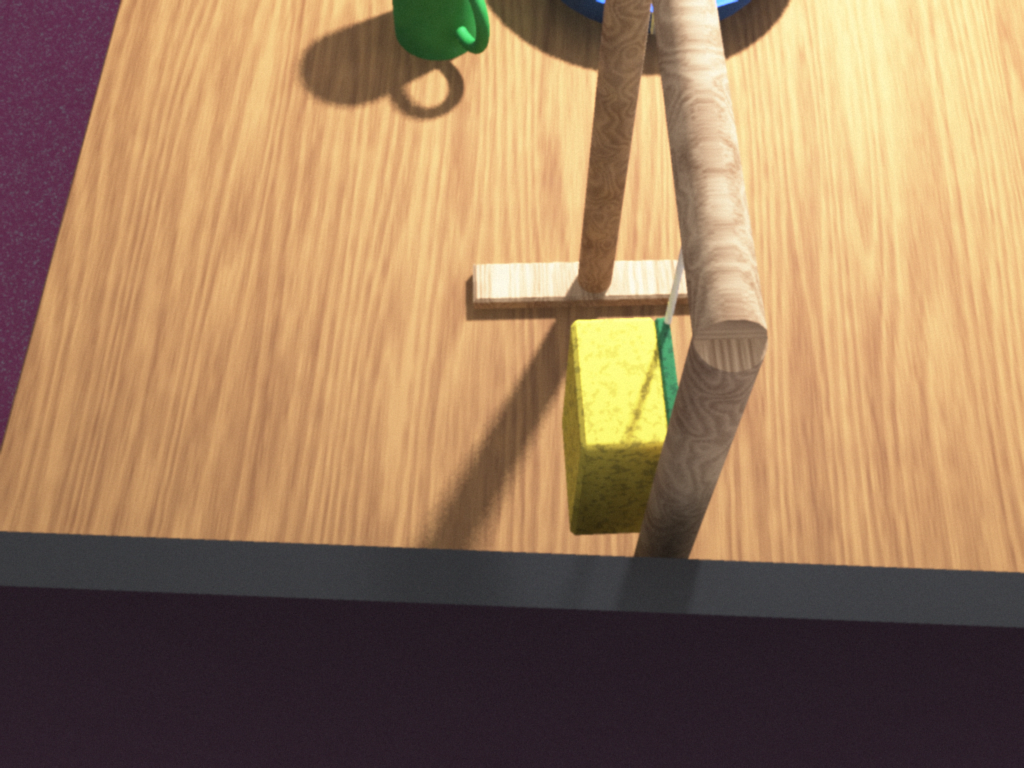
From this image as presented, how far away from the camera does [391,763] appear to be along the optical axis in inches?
25.82

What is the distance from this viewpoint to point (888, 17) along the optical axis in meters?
0.94

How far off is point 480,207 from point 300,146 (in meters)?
0.14

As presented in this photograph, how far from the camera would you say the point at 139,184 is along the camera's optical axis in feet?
2.81

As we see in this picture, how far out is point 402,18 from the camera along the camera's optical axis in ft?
2.92

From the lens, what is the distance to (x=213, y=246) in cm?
83.1

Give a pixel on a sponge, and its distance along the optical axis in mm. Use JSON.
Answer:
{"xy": [615, 420], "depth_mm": 472}

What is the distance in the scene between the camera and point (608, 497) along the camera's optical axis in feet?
1.67

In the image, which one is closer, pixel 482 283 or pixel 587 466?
pixel 587 466

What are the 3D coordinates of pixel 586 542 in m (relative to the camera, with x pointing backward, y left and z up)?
(-0.730, -0.044, -0.095)

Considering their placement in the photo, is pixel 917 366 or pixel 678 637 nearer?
pixel 678 637

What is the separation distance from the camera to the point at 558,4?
37.13 inches

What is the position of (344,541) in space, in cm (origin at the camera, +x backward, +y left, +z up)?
(-72.9, 10.0, -9.4)

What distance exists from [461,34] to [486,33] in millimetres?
41

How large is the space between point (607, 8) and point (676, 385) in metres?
0.21

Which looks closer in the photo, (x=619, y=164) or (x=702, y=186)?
(x=702, y=186)

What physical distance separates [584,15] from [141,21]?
33.7 centimetres

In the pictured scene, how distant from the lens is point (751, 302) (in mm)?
365
